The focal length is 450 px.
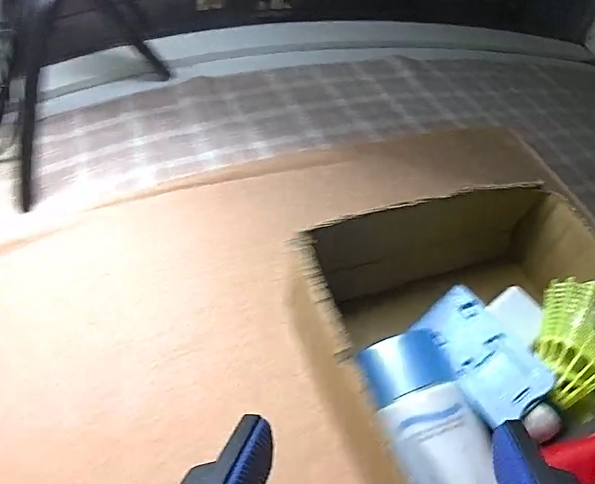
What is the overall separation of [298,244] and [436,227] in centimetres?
8.7

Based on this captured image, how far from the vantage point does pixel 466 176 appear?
0.345 metres

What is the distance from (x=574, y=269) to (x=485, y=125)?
0.224 meters

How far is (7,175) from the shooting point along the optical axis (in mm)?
314

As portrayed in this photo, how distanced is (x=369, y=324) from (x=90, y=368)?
0.507 ft

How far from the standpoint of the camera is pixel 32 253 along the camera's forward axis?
0.262 m

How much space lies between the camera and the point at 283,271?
0.266 m

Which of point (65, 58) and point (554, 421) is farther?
point (65, 58)

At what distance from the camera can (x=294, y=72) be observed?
1.430 feet

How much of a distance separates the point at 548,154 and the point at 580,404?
30.4 centimetres

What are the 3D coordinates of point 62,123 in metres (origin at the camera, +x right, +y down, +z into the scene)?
(-0.214, -0.110, 0.359)

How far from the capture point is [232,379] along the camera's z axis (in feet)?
0.721

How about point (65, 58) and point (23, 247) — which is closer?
point (23, 247)

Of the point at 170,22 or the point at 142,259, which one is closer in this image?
the point at 142,259

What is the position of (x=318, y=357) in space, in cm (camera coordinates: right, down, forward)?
(0.9, 5.3, 20.7)

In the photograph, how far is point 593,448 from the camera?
0.145 m

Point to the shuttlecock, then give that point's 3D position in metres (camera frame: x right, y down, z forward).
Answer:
(576, 344), at (0.127, 0.045, 0.175)

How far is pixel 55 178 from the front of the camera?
1.027 feet
